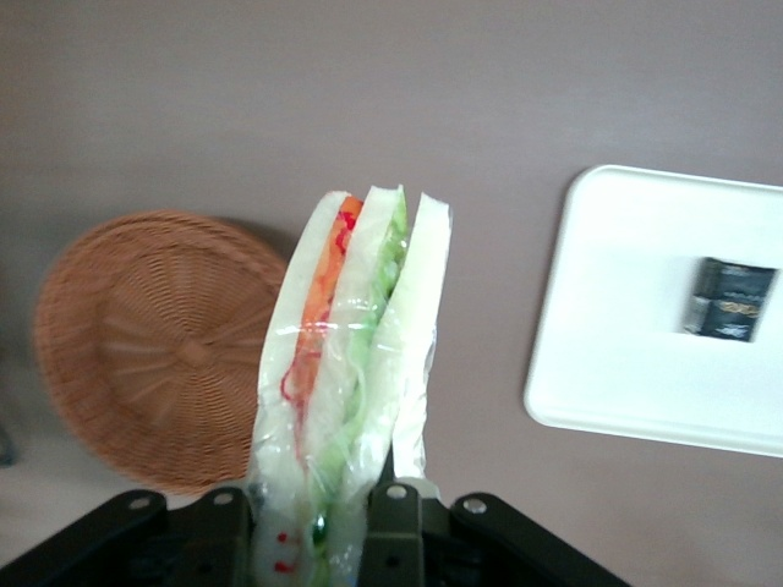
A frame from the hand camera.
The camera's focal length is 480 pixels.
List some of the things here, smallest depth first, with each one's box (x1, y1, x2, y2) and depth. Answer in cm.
1. small black packet: [684, 258, 777, 341]; 43.4 cm
2. white tray: [525, 165, 783, 456]; 48.2 cm
3. brown wicker basket: [34, 212, 285, 494]; 49.2 cm

